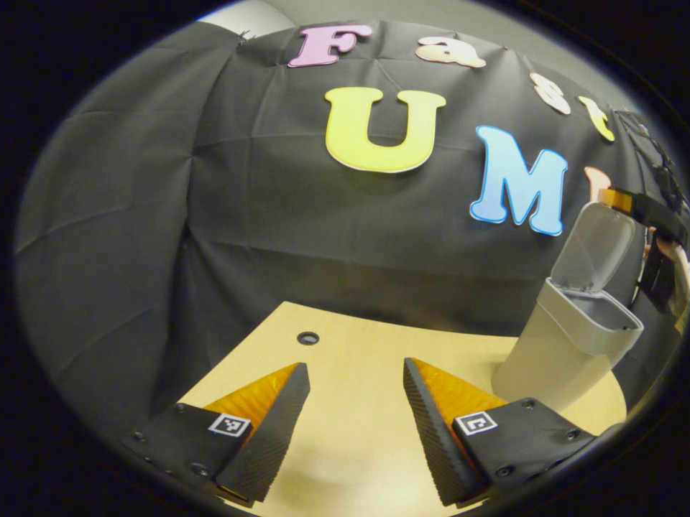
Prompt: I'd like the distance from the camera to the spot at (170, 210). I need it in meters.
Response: 0.616 meters

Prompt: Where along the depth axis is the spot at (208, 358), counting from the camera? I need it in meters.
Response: 0.848 meters

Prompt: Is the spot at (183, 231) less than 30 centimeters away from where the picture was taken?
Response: no

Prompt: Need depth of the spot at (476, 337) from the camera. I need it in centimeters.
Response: 55.3 centimeters

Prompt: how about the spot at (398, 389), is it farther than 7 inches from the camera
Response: yes

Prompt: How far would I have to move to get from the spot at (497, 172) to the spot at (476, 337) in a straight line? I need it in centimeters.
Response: 52.8 centimeters

